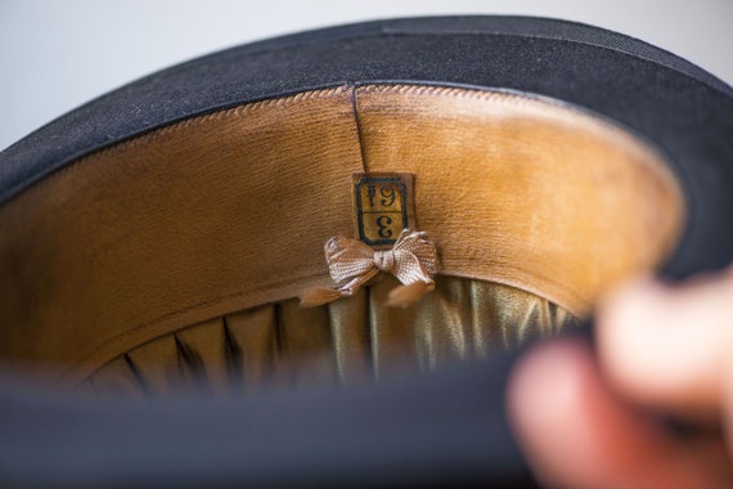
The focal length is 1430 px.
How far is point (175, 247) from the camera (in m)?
0.32
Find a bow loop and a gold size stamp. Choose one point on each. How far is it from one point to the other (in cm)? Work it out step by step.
Bow loop: at (373, 261), depth ≈ 32.4 cm
Gold size stamp: at (382, 206), depth ≈ 32.4 cm
Gap across the image ≈ 1.3 cm
Depth gap = 32.4 - 32.4 = 0.0 cm
Distance = sqrt(gap across the image^2 + depth gap^2) = sqrt(1.3^2 + 0.0^2) = 1.3 cm
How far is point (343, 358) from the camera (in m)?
0.33
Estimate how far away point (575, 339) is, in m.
0.22
